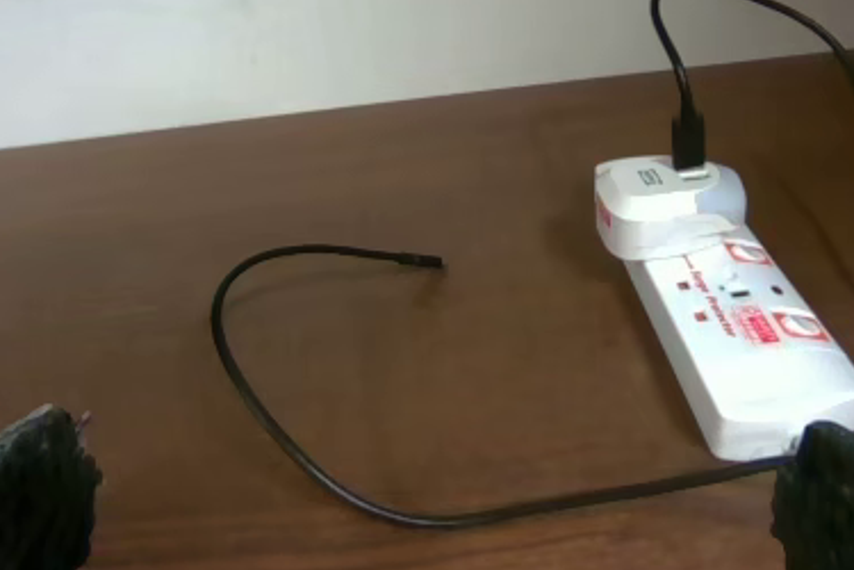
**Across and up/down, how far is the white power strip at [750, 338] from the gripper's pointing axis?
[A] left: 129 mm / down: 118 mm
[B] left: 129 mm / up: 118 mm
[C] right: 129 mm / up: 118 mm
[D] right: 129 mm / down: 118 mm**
D

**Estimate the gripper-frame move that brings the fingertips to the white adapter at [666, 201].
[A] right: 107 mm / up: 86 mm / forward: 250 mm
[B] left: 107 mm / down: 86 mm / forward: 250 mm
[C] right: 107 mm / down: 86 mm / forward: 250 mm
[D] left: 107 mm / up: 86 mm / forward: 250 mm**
C

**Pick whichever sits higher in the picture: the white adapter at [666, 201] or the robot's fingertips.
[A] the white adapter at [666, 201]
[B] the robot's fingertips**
A

